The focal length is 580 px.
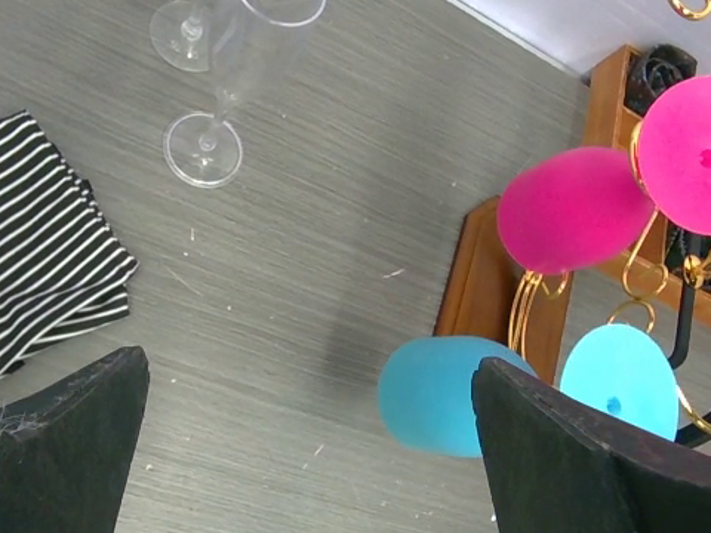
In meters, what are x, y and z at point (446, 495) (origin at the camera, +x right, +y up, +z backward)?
(0.081, -0.203, -0.509)

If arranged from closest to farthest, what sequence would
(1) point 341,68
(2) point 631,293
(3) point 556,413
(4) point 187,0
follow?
(3) point 556,413 → (4) point 187,0 → (1) point 341,68 → (2) point 631,293

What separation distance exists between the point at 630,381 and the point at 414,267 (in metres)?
0.29

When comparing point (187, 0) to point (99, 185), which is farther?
point (187, 0)

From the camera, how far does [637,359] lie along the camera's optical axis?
282 mm

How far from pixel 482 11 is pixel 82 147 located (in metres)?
0.47

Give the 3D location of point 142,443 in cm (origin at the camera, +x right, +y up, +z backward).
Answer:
(-15.7, -13.1, -41.4)

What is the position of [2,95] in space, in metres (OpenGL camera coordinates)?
(-0.271, 0.132, -0.432)

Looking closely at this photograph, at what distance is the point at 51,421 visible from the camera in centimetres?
9.1

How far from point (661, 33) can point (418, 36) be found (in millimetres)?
277

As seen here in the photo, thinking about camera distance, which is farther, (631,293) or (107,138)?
(631,293)

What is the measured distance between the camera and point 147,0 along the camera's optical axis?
504 millimetres

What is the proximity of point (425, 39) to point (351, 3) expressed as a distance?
0.09m

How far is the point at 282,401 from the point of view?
46.7 centimetres

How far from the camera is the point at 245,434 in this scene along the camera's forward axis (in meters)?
0.45

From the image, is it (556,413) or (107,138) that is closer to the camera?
(556,413)

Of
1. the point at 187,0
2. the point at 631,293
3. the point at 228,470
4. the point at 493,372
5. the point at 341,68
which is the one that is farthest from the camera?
the point at 631,293

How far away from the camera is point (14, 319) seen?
380mm

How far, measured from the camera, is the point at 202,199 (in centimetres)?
48.1

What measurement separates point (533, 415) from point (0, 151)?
426mm

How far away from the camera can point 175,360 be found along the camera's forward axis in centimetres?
43.9

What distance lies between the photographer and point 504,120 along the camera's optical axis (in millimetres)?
651

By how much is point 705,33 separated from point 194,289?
0.61 meters
